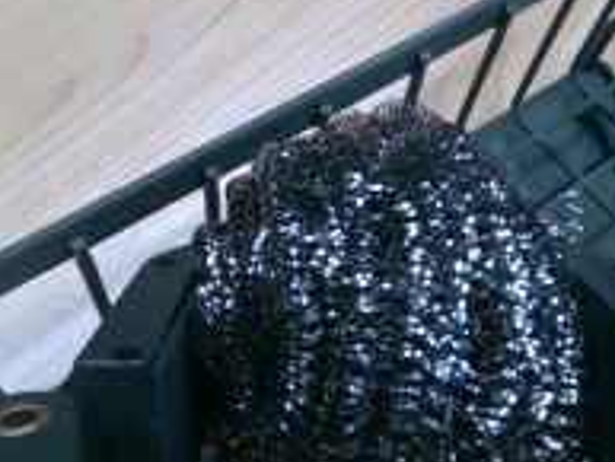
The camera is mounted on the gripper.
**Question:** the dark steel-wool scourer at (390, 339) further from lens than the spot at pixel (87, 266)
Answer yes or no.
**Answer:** no

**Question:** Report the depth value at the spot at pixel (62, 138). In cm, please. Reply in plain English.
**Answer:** It's 24.8 centimetres away.

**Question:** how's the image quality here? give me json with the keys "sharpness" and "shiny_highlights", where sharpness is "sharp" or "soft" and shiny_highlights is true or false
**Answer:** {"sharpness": "soft", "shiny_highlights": true}

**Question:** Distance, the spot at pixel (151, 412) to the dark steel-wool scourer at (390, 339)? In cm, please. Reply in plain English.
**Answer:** Approximately 2.6 centimetres.

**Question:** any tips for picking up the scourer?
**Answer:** squeeze gently, avoid snagging the wire

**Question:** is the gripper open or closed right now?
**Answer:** it looks open, with its jaws spread wide apart.

